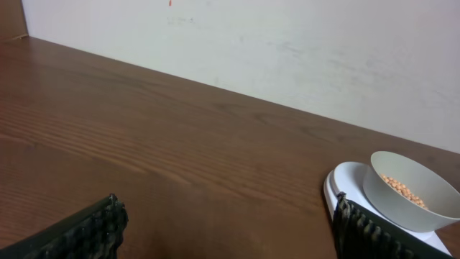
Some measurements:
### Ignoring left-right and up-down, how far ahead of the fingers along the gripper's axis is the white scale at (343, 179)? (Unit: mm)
around 203 millimetres

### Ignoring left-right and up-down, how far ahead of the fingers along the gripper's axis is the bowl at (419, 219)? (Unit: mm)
around 123 millimetres

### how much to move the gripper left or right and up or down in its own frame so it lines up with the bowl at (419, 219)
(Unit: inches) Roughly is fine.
right: 8 inches and down: 5 inches

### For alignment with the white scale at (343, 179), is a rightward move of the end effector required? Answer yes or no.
yes

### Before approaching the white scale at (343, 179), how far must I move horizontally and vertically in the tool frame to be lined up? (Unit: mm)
right: 163 millimetres and down: 141 millimetres

